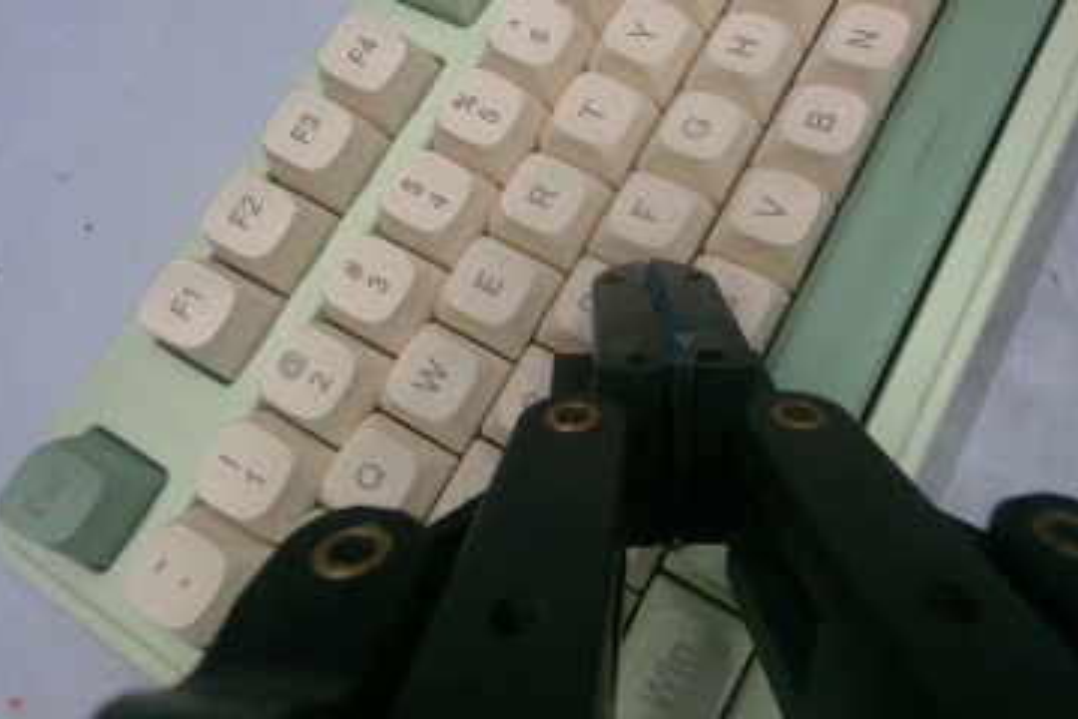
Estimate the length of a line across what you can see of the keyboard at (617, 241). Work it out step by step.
True size ~ 19.0 cm
Edges: (80, 392), (1072, 114)
Size in the image = sqrt((1072 - 80)**2 + (392 - 114)**2) = 1030 px
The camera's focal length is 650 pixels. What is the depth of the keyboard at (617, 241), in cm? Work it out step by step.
Depth = focal length * true size / size in the image = 650 * 19.0 / 1030 = 12.0 cm
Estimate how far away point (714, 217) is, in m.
0.115
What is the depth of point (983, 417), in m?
0.122
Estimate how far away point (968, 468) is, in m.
0.120
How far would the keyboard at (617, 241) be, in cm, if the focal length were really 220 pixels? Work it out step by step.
Depth = focal length * true size / size in the image = 220 * 19.0 / 1030 = 4.1 cm
